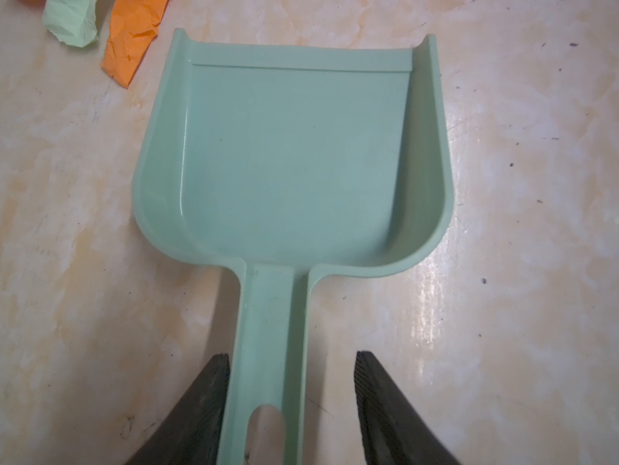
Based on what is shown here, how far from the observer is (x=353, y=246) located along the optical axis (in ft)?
0.444

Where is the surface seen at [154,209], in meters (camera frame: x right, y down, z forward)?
(-0.071, -0.010, 0.113)

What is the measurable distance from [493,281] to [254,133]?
0.462 feet

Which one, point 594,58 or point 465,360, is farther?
point 594,58

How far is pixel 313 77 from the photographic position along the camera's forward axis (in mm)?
147

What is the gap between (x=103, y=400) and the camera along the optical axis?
12.3 cm

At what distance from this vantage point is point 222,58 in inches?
5.82

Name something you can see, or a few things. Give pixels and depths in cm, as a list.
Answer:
- dustpan (291,161): 14.0 cm

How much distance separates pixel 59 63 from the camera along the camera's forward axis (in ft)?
0.490

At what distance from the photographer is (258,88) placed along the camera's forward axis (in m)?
0.145

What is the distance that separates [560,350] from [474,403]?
4.6cm

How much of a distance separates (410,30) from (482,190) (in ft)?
0.318

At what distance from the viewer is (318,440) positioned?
0.403ft

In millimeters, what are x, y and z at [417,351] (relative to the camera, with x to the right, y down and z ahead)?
(50, 52, 129)

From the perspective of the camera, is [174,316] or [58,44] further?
[58,44]

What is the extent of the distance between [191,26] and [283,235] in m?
0.139

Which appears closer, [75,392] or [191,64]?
[75,392]

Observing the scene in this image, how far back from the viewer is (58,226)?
0.135 metres
